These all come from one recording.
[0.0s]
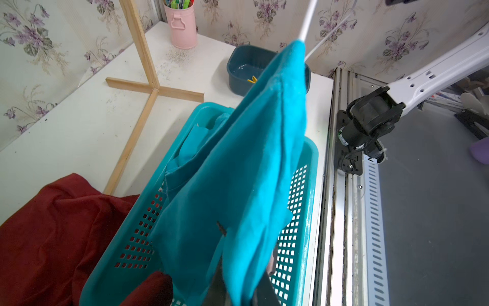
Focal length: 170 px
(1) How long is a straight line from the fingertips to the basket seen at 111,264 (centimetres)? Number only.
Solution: 23.5
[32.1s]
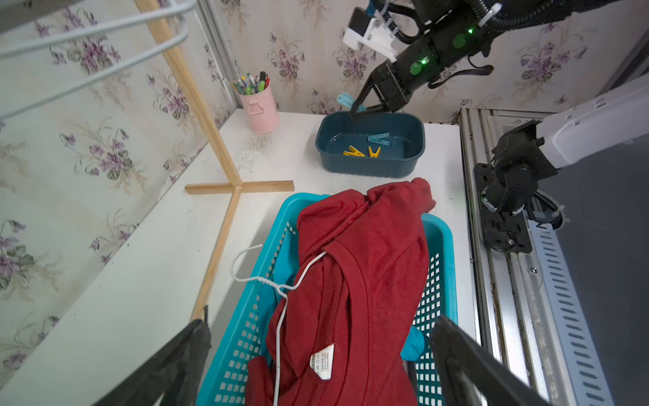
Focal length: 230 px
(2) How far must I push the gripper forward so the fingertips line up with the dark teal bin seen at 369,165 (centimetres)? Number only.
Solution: 42.5
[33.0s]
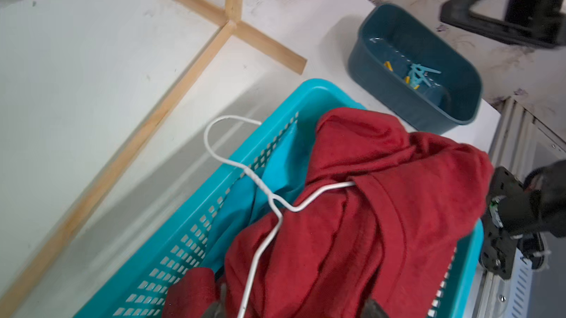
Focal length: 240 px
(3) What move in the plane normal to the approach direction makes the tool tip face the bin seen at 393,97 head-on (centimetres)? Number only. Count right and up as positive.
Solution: [17.4, 1.8]
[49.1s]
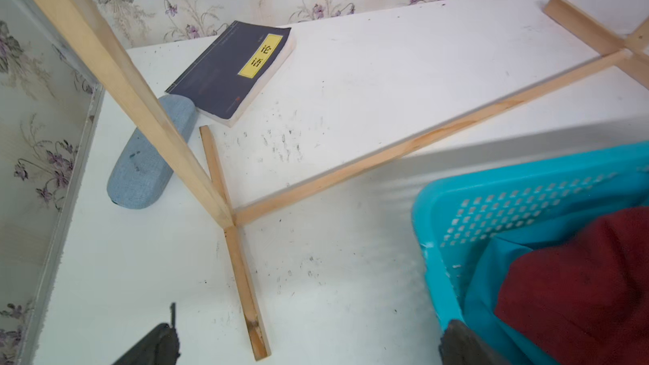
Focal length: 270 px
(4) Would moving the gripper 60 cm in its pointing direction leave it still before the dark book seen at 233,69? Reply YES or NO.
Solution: NO
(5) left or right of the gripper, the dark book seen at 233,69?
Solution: left
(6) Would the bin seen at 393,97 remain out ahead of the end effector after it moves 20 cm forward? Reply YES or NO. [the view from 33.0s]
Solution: YES
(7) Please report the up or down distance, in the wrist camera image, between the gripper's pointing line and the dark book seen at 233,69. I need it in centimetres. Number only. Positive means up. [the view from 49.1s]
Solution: 4.4
